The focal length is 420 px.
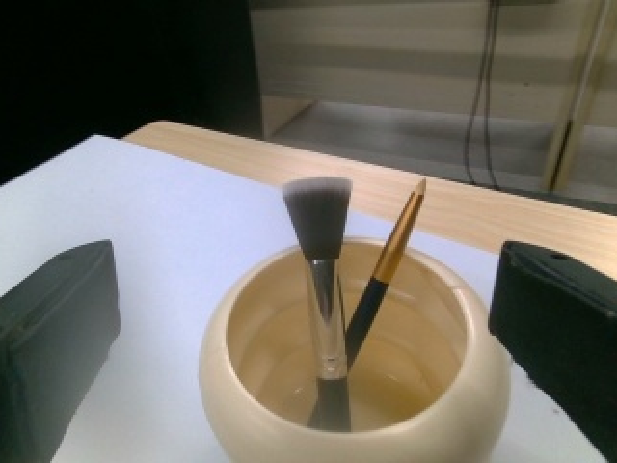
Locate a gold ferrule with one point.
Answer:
[398,232]

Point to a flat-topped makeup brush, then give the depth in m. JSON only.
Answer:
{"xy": [319, 218], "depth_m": 0.155}

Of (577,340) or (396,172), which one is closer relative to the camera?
(577,340)

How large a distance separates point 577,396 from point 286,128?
83.03 inches

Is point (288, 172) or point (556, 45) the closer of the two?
point (288, 172)

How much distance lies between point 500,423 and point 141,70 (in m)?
1.34

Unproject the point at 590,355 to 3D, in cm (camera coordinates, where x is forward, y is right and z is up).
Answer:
(7.4, 4.7, -2.1)

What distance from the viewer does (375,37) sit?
4.666ft

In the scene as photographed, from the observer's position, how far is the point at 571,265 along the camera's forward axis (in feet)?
0.28

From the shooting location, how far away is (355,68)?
1528mm

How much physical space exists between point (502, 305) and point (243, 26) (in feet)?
4.28

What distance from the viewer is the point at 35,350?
0.06 meters

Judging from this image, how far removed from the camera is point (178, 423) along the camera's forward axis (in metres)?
0.22

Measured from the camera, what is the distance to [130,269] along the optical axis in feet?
1.07

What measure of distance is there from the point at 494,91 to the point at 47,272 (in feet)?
4.81

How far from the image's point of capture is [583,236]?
1.075ft

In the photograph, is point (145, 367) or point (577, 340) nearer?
point (577, 340)

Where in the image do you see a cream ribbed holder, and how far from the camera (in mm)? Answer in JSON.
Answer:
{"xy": [457, 384], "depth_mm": 121}

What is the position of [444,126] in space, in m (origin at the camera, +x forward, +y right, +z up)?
(1.806, 0.562, 0.440)

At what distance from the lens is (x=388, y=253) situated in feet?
0.52
